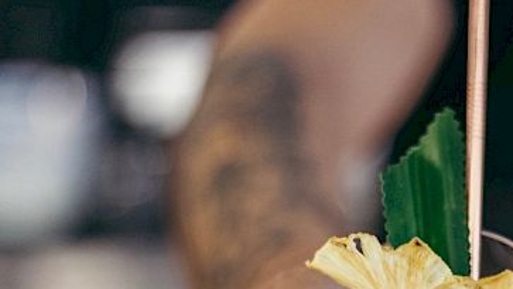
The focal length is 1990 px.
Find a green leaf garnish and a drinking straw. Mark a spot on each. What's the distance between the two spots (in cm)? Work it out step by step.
Green leaf garnish: at (431, 193), depth: about 69.5 cm
Drinking straw: at (475, 102), depth: about 69.3 cm
Offset in the image plane: about 3.5 cm
Depth offset = 69.5 - 69.3 = 0.2 cm
Straight-line distance = sqrt(offset in the image plane^2 + depth offset^2) = sqrt(3.5^2 + 0.2^2) = 3.5 cm
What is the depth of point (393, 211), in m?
0.700
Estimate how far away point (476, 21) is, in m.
0.689
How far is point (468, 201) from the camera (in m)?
0.704
